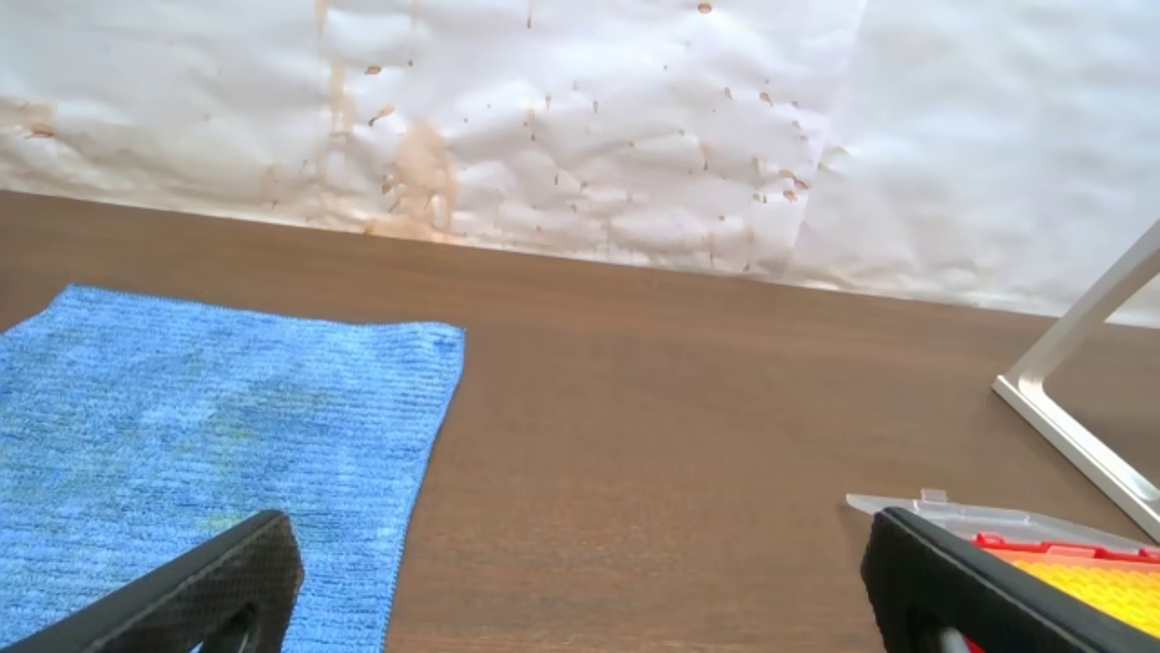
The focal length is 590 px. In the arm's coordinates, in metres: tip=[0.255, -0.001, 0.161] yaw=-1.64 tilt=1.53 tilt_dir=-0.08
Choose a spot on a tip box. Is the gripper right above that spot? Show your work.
Tip box: pixel (1070, 552)
Going straight down, the gripper lands: below the picture
Offset right in the picture ≈ 0.239 m
Offset up in the picture ≈ 0.130 m
Picture right, in the arm's axes = (cos(yaw), sin(yaw)) = (cos(-1.64), sin(-1.64)) = (-0.069, -0.998)
Picture up, in the arm's axes = (-sin(yaw), cos(yaw)) = (0.998, -0.069)
Move = offset right · picture right + offset up · picture up = 0.239 · (-0.069, -0.998) + 0.130 · (0.998, -0.069) = (0.113, -0.247) m
New position = tip + move = (0.255, -0.001) + (0.113, -0.247) = (0.368, -0.248) m
Length of the move = √(0.113² + (-0.247)²) = 0.272 m
Lined up (within 0.02 m)? 0.272 ≥ 0.02, so no
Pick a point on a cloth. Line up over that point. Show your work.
Cloth: pixel (183, 456)
Going straight down, the gripper lands: below the picture
Offset right in the picture ≈ -0.194 m
Offset up in the picture ≈ 0.160 m
Picture right, in the arm's axes = (cos(yaw), sin(yaw)) = (cos(-1.64), sin(-1.64)) = (-0.069, -0.998)
Picture up, in the arm's axes = (-sin(yaw), cos(yaw)) = (0.998, -0.069)
Move = offset right · picture right + offset up · picture up = -0.194 · (-0.069, -0.998) + 0.160 · (0.998, -0.069) = (0.173, 0.183) m
New position = tip + move = (0.255, -0.001) + (0.173, 0.183) = (0.428, 0.182) m
Length of the move = √(0.173² + 0.183²) = 0.252 m
Already lined up (within 0.02 m)? 0.252 ≥ 0.02, so no
